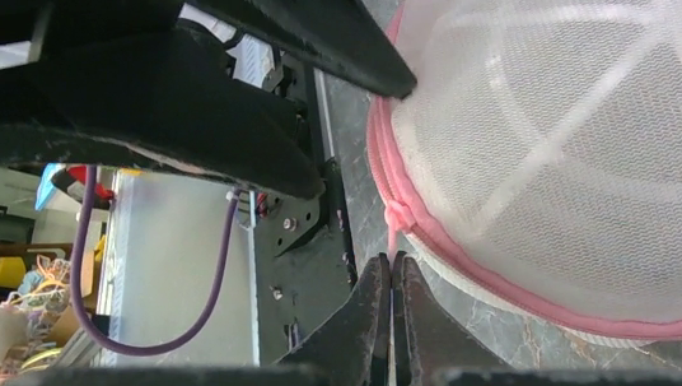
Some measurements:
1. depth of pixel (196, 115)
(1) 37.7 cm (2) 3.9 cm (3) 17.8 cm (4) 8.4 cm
(3) 17.8 cm
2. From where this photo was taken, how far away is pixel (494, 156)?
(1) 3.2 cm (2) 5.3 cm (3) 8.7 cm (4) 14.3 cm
(4) 14.3 cm
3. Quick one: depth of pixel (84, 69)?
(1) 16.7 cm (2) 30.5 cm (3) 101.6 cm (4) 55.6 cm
(1) 16.7 cm
